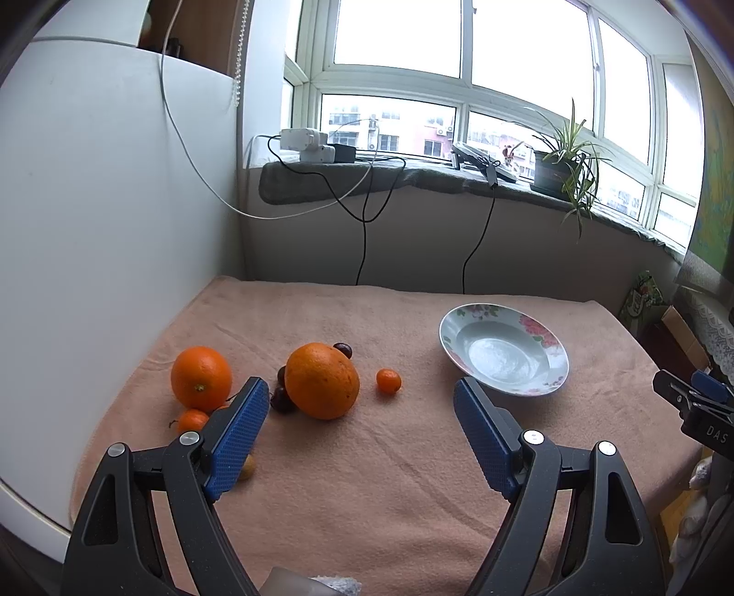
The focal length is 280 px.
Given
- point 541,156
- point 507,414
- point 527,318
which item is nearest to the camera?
point 507,414

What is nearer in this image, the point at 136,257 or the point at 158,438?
the point at 158,438

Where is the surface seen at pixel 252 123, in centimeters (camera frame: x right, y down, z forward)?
(-24.4, -40.7, 49.9)

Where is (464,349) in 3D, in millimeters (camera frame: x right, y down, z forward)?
(129, 55, 336)

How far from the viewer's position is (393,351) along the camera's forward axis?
0.343 metres

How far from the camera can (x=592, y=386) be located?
0.914 ft

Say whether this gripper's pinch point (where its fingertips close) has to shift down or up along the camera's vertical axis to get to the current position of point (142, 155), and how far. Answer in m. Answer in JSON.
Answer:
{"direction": "up", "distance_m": 0.213}

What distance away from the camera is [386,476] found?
0.661 feet

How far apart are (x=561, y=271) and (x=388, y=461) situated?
67.9 cm

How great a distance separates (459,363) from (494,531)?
0.581 ft

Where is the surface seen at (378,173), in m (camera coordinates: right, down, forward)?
(0.033, -0.260, 0.510)

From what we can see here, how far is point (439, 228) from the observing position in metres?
0.556

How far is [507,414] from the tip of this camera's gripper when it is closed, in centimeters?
7.0

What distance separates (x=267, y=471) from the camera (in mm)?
196

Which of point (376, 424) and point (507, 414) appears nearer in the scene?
point (507, 414)

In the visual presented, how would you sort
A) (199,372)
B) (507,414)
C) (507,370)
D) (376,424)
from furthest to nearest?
(507,370) > (376,424) > (199,372) > (507,414)

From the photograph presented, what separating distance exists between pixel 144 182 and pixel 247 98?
349mm

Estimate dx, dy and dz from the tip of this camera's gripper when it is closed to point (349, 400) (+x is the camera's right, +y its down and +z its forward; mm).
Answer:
(-10, 51, 114)

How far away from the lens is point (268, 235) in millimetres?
577

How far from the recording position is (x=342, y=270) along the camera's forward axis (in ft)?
1.982

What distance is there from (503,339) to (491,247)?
0.293 m

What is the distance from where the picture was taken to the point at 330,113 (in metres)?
1.092

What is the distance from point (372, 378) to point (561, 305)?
0.435m

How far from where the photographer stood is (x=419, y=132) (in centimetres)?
114.6

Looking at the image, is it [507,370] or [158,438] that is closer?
[158,438]

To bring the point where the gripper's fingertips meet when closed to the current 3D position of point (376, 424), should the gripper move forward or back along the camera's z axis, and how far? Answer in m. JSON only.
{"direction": "forward", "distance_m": 0.117}

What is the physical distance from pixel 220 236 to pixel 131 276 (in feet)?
0.827
